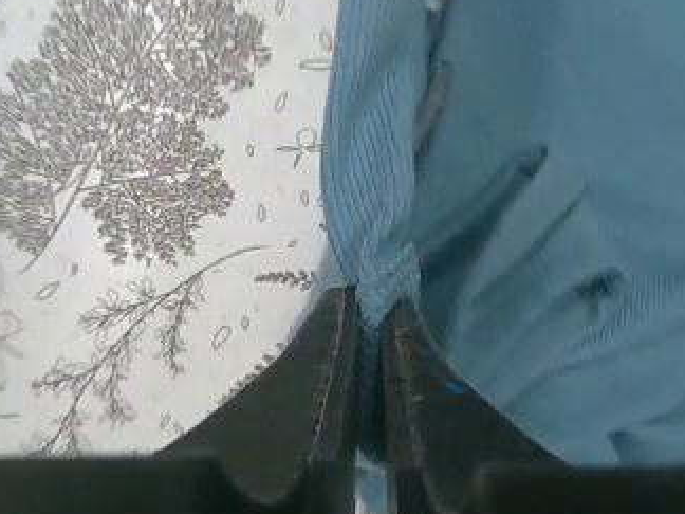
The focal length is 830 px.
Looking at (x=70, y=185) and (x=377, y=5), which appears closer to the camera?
(x=377, y=5)

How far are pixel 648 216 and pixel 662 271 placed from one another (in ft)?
0.062

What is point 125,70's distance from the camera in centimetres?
27.8

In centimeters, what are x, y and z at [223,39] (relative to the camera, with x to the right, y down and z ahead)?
(-4.0, -7.4, 27.9)

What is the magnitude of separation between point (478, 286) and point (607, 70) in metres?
0.089

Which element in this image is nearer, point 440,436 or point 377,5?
point 440,436

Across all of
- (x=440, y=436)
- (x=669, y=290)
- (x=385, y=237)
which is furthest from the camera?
(x=669, y=290)

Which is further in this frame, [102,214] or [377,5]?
[102,214]

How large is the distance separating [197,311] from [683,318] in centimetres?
16.1

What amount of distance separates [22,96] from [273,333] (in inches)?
4.53

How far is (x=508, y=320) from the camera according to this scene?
0.850 feet

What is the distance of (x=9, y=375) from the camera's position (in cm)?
28.1

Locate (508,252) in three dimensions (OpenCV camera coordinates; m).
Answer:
(0.052, -0.001, 0.257)

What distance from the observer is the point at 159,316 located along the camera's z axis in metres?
0.282

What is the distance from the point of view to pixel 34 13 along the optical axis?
0.908 ft

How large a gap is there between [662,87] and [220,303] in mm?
167

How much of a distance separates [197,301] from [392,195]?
0.160 metres

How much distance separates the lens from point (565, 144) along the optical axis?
0.272 metres

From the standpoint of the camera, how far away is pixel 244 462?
0.079 metres

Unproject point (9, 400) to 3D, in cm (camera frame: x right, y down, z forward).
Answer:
(-11.0, 4.7, 28.2)

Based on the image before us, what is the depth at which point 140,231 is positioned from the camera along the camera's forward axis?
280 mm

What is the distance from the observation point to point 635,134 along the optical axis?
0.275 meters

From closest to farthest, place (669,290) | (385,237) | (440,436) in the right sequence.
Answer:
(440,436), (385,237), (669,290)
